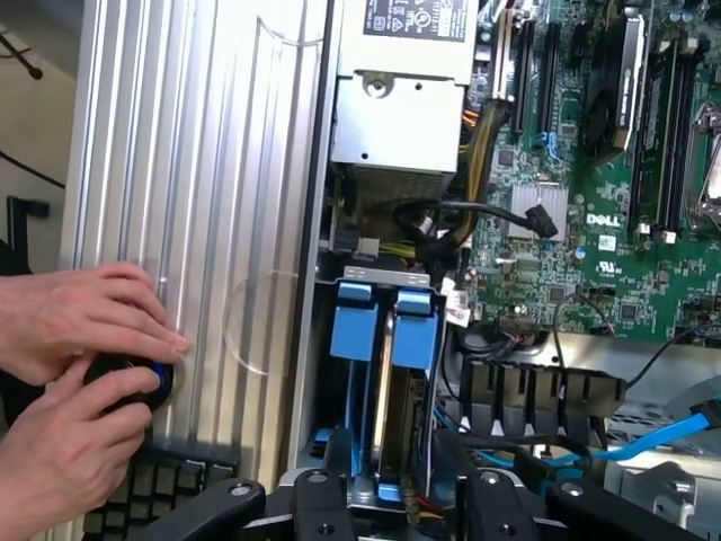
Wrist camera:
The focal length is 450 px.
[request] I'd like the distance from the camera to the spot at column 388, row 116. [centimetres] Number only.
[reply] 21.9
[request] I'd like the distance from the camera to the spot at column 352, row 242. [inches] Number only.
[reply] 9.7
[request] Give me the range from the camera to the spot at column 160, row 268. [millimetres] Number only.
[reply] 403
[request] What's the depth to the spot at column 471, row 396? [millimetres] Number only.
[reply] 288
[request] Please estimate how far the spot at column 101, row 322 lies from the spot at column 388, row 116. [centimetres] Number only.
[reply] 27.0
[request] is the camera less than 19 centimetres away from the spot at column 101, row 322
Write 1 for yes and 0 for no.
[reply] 0
